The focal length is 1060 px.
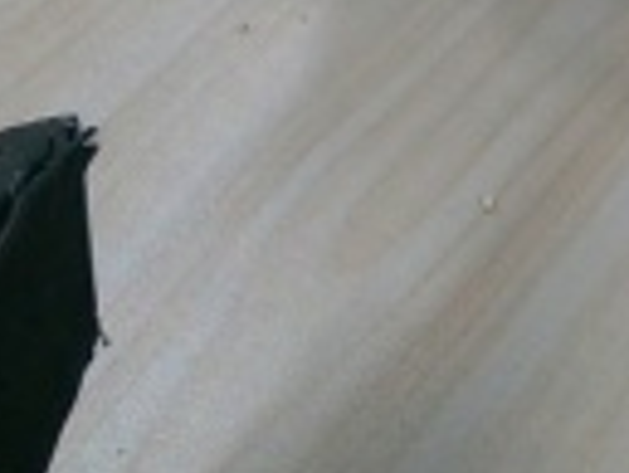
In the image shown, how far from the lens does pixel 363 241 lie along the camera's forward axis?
157 mm

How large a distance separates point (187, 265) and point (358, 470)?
3.8cm

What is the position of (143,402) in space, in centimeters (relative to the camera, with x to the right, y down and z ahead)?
(-2.2, 2.2, 14.5)

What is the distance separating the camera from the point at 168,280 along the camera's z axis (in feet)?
0.504

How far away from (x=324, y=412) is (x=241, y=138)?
4.5cm

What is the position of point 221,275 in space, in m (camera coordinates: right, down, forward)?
(-0.013, 0.005, 0.154)

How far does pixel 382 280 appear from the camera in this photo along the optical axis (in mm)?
154

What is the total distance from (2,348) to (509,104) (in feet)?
0.351

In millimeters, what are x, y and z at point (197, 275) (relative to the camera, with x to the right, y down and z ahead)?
(-16, 5, 154)

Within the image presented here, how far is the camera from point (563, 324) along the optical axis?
15.2 cm

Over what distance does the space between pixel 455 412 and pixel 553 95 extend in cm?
5.6

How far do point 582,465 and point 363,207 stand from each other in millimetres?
48

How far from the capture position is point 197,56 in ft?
0.563

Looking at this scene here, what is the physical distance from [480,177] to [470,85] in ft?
0.057

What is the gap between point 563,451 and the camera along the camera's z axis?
0.143 m

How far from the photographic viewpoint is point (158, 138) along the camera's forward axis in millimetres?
164

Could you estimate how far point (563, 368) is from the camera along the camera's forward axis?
14.9 cm

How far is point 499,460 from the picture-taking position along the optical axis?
0.468ft
